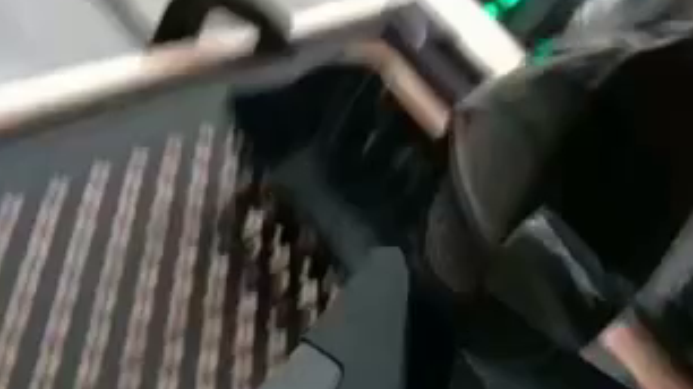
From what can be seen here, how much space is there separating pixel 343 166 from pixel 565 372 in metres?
0.23

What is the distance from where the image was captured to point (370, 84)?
30.2 centimetres

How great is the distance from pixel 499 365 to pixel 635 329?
57.5cm

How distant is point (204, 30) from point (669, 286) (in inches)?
16.87

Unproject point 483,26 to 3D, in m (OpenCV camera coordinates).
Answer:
(0.138, -0.170, 0.732)

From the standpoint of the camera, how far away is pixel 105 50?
5.614 ft

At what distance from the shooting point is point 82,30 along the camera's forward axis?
1.72 meters

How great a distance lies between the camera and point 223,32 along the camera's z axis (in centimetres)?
52.8

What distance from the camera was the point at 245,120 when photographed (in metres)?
0.26

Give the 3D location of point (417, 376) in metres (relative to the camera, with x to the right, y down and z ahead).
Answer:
(0.009, 0.023, 0.093)

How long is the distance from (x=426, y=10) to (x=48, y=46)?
1.22m

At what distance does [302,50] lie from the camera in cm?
56.8

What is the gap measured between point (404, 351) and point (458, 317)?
0.01 meters

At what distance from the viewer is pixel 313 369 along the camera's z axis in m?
0.07

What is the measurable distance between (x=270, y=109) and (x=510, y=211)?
0.18m

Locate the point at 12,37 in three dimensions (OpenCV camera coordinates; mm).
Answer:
(-738, -348, 1602)

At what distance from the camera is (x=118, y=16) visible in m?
1.80

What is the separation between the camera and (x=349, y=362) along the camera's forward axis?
0.07 metres
